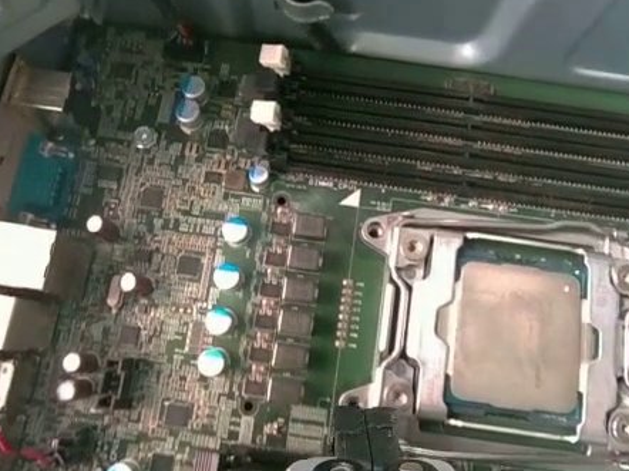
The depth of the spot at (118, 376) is 0.17 meters.
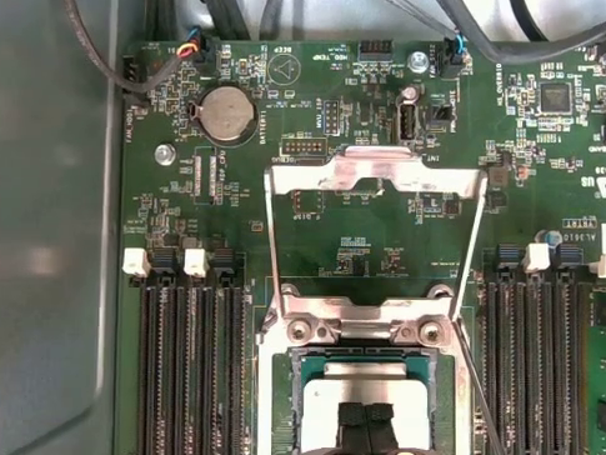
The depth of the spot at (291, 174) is 0.14 meters.
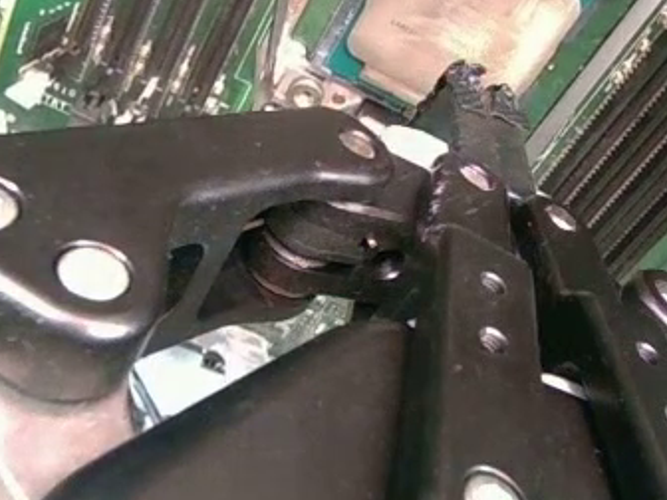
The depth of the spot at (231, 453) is 0.06 meters.
